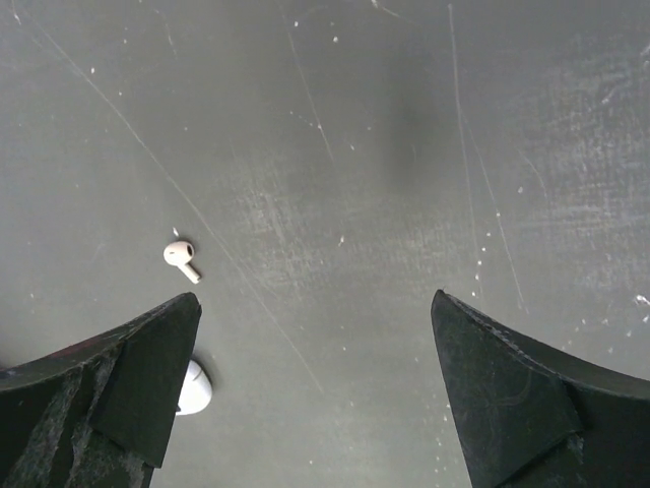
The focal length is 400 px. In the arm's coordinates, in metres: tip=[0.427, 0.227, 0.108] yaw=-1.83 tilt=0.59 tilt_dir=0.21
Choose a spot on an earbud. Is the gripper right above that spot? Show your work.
Earbud: at (179, 253)
Going straight down, the gripper lands at: (362, 230)
Offset right in the image ≈ -0.118 m
Offset up in the image ≈ -0.024 m
Image right, in the arm's axes = (cos(yaw), sin(yaw)) = (cos(-1.83), sin(-1.83)) = (-0.256, -0.967)
Image up, in the arm's axes = (-sin(yaw), cos(yaw)) = (0.967, -0.256)
Move = offset right × image right + offset up × image up = -0.118 × (-0.256, -0.967) + (-0.024) × (0.967, -0.256) = (0.007, 0.120) m
Goal = tip + move = (0.427, 0.227) + (0.007, 0.120) = (0.434, 0.347) m
Length of the move = √(0.007² + 0.120²) = 0.120 m
Lined up (within 0.02 m)? 0.120 ≥ 0.02, so no
